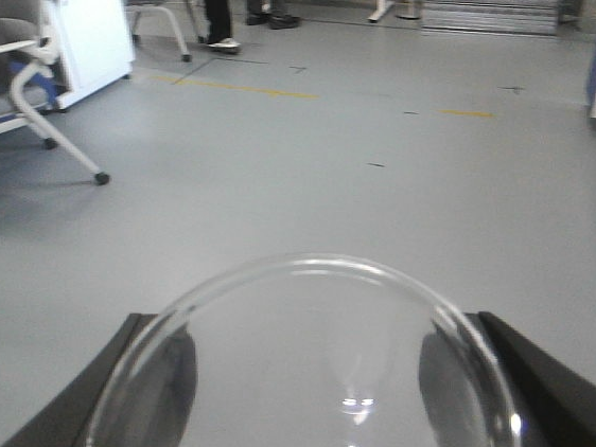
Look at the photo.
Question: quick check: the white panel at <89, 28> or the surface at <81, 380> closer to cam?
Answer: Pretty sure it's the surface at <81, 380>.

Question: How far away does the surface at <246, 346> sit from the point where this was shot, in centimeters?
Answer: Looks like 11.5 cm.

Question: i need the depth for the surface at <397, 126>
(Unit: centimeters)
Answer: 262.1 cm, roughly.

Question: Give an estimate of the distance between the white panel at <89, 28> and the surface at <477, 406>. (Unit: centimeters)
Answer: Approximately 321.2 cm.

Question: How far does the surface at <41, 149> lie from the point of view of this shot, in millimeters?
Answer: Depth: 2557 mm.

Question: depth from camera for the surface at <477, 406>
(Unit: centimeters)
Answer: Looks like 9.9 cm.

